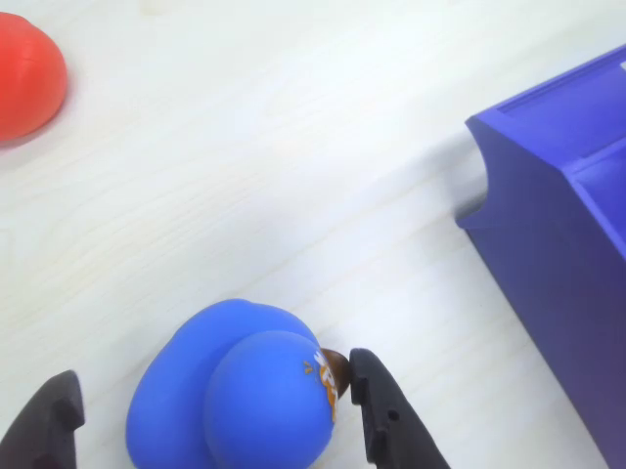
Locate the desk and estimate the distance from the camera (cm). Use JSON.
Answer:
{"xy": [293, 176], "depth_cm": 14.0}

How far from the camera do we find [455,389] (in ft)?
0.387

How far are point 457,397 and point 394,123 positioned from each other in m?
0.109

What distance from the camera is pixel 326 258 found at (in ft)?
0.431

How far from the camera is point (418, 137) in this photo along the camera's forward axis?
0.142 m

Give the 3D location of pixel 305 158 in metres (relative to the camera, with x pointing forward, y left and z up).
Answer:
(0.142, -0.008, 0.041)

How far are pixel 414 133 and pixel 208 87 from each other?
0.302 ft

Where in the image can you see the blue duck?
(241, 391)

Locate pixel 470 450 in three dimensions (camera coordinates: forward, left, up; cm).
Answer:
(11.2, -6.1, -6.4)

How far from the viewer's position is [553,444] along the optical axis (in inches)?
4.37

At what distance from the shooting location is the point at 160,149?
0.477 ft

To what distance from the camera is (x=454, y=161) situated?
139mm

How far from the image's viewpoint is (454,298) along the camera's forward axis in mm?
126

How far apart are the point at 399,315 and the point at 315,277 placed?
3.4 cm

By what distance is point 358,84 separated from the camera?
5.89 inches

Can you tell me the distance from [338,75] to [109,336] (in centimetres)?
14.4

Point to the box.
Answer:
[566, 255]
